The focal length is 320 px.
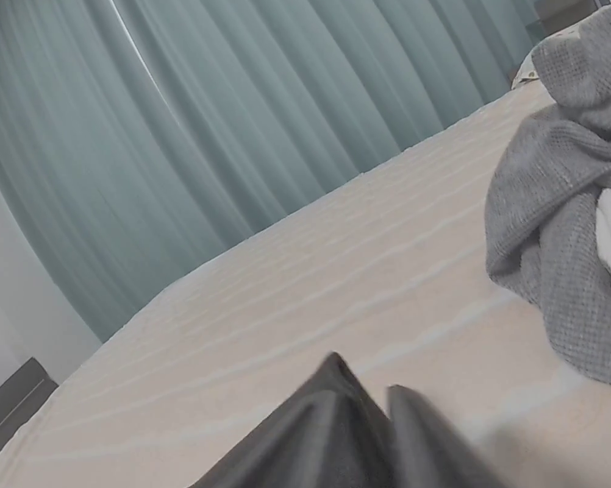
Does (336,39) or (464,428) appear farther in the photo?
(336,39)

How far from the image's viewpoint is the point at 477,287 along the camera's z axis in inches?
7.98

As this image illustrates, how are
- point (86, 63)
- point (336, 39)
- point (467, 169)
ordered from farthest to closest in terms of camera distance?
point (86, 63), point (336, 39), point (467, 169)

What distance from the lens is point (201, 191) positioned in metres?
1.484

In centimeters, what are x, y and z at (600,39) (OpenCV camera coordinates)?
(14.5, -10.3, 9.7)

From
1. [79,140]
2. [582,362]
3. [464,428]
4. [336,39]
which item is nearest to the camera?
[582,362]

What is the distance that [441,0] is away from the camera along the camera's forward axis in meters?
0.994

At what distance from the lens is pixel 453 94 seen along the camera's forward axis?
1.106m

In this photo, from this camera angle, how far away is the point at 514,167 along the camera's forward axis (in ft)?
0.573

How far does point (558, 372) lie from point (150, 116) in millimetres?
1702

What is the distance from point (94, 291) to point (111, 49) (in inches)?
59.34

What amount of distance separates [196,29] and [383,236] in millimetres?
1370

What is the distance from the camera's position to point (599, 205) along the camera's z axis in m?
0.114

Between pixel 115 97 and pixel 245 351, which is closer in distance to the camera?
pixel 245 351

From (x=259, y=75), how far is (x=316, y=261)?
1.080 meters

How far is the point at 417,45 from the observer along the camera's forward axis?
42.19 inches

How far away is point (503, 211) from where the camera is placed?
0.576 ft

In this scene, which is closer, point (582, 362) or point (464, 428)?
point (582, 362)

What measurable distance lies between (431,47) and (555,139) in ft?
4.009

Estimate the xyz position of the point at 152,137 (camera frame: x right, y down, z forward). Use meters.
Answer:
(-0.761, -0.506, 1.445)

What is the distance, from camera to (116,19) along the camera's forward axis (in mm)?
1247

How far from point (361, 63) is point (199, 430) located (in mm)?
1291

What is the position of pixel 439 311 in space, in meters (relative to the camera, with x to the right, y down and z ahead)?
(0.094, 0.049, 0.208)
